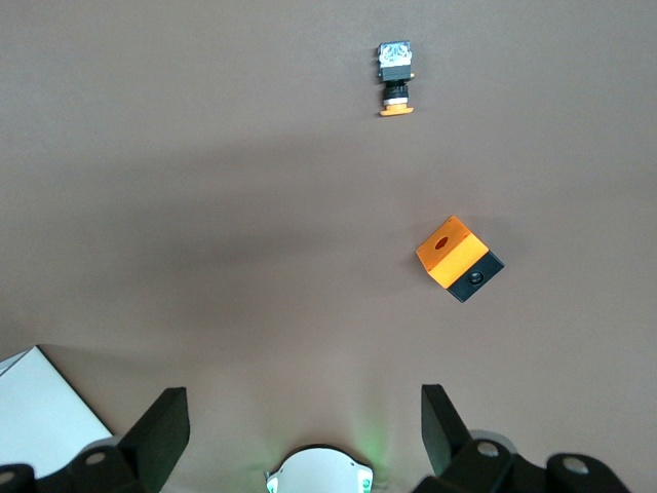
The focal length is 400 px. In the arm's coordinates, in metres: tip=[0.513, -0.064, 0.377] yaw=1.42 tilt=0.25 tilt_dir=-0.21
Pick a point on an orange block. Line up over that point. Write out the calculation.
Orange block: pixel (448, 254)
Where the gripper would land: (323, 190)
Offset right in the image ≈ 0.150 m
Offset up in the image ≈ -0.064 m
Image right, in the arm's axes = (cos(yaw), sin(yaw)) = (cos(1.42), sin(1.42)) = (0.150, 0.989)
Image up, in the arm's axes = (-sin(yaw), cos(yaw)) = (-0.989, 0.150)
Move = offset right × image right + offset up × image up = 0.150 × (0.150, 0.989) + (-0.064) × (-0.989, 0.150) = (0.086, 0.139) m
New position = tip + move = (0.513, -0.064) + (0.086, 0.139) = (0.599, 0.075) m
Length of the move = √(0.086² + 0.139²) = 0.163 m
Lined up to begin with (within 0.02 m)? 0.163 ≥ 0.02, so no
